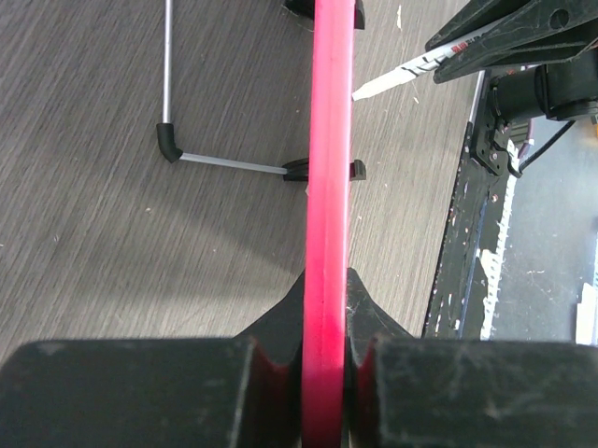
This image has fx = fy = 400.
(1) Which is nearer to the camera, would you say: point (x=123, y=357) or point (x=193, y=296)?
Solution: point (x=123, y=357)
(2) Which is nearer to the camera, would you say: point (x=405, y=430) or point (x=562, y=124)?
Solution: point (x=405, y=430)
(3) Which is nearer to the camera, would you say: point (x=581, y=385) or point (x=232, y=278)?
Solution: point (x=581, y=385)
(4) How far into the scene is point (x=215, y=177), counting from the camera?
Solution: ~0.299m
(5) Distance between point (x=232, y=278) and point (x=123, y=357) please
Solution: ~0.272m
